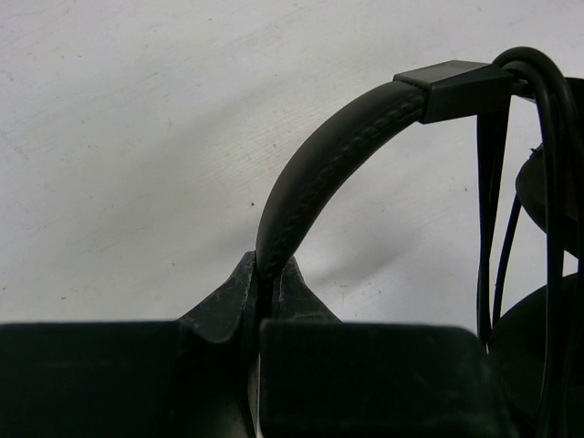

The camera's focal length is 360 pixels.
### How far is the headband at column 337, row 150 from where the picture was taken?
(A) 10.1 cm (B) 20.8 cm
(A)

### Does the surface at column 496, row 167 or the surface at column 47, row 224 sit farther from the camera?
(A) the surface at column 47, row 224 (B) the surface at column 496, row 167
(A)

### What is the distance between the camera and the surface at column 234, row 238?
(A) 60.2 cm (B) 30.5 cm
(B)

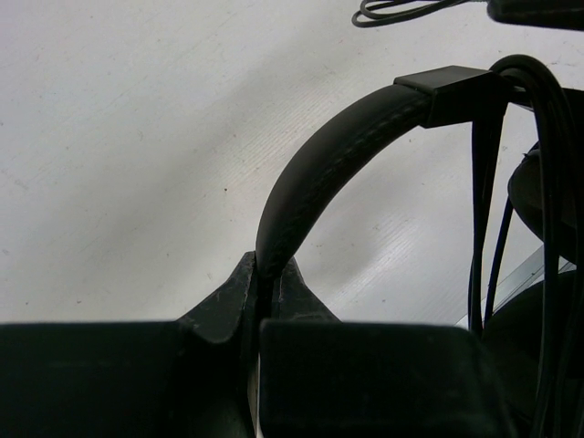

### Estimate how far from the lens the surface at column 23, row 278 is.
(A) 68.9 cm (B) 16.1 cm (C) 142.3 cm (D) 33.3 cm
(D)

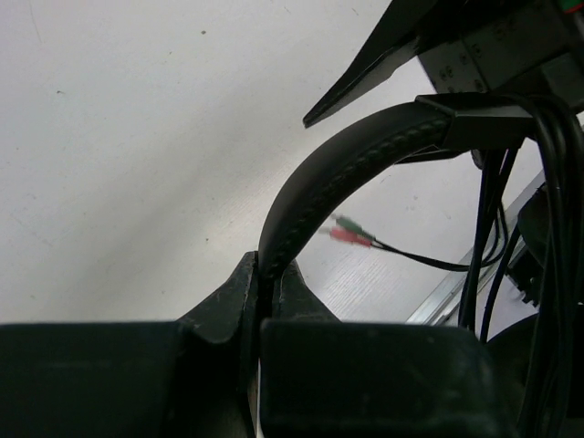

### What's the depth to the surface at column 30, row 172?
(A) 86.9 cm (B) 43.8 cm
(B)

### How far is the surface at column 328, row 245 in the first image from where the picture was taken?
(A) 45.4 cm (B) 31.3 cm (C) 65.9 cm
(B)

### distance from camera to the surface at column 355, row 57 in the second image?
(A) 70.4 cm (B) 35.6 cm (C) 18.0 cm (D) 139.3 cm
(B)

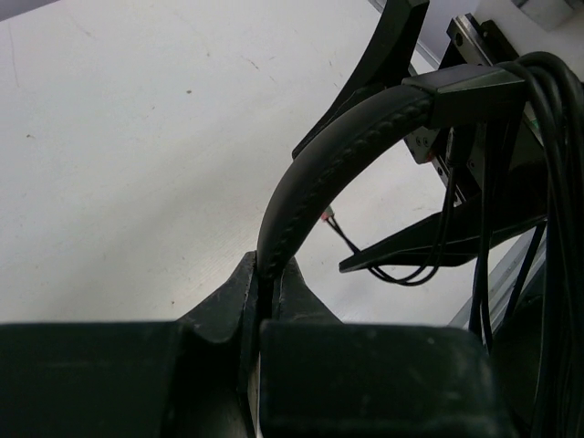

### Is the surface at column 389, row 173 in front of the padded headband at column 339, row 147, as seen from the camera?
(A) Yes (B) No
(B)

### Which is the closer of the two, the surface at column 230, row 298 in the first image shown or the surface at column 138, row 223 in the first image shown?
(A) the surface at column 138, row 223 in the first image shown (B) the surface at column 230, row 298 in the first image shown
(B)

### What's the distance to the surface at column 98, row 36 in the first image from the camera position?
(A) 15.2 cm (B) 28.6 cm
(B)

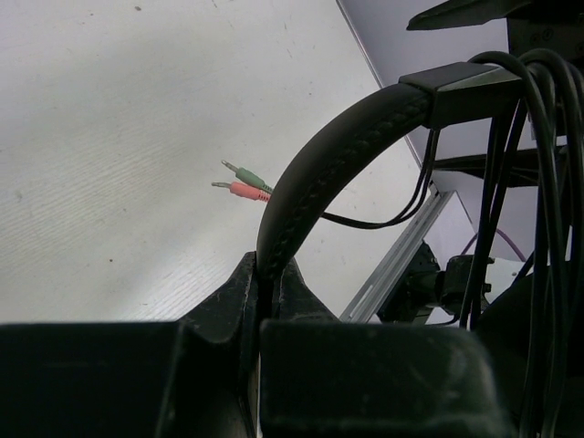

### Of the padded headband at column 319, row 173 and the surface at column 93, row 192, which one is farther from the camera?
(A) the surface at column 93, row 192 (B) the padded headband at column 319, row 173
(A)

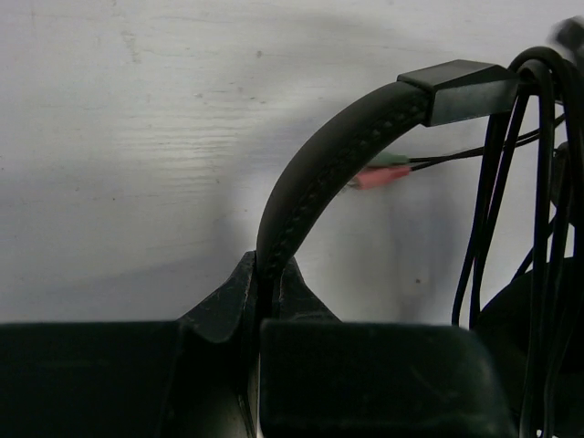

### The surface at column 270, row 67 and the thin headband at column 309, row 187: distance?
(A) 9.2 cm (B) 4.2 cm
(A)

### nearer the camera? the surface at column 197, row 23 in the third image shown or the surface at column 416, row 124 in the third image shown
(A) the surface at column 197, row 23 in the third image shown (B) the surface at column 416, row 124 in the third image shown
(B)

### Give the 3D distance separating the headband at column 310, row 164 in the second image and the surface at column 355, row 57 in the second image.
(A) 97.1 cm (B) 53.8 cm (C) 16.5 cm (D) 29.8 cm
(D)

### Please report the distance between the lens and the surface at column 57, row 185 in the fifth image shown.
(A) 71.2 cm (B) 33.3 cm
(B)

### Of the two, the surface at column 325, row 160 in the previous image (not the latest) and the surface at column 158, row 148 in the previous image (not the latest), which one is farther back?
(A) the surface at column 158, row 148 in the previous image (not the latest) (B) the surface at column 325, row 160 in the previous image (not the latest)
(A)

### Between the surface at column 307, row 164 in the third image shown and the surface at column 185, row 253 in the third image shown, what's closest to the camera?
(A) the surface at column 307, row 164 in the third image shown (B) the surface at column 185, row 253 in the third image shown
(A)

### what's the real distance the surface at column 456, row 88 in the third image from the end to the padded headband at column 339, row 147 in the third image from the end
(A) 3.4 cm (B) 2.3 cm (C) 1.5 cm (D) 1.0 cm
(A)

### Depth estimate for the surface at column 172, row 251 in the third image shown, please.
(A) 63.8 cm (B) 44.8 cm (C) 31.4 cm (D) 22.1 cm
(B)

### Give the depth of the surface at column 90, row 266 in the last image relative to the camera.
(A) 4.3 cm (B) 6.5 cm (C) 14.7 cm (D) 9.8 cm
(C)

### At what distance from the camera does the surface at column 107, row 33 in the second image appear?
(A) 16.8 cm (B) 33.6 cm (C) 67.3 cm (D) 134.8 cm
(B)

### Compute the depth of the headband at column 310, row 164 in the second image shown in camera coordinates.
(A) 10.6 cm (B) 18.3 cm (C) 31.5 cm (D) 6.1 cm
(A)

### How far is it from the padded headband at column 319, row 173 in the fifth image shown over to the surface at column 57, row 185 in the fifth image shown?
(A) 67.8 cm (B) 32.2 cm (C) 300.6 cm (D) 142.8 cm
(B)

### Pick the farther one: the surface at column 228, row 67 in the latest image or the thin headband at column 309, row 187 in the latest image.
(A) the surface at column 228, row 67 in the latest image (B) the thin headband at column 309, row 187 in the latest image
(A)

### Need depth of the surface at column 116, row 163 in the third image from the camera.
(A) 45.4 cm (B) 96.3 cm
(A)

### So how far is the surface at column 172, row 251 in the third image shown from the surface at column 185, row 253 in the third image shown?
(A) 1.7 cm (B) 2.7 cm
(A)

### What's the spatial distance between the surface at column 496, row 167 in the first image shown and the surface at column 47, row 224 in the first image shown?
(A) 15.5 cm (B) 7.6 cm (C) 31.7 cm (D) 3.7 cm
(C)

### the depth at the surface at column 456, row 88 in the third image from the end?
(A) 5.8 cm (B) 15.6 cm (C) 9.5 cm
(C)

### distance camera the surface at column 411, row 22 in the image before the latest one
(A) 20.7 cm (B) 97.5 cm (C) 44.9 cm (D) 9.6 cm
(A)

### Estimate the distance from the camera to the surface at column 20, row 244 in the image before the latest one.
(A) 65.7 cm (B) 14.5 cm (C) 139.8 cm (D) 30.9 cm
(D)

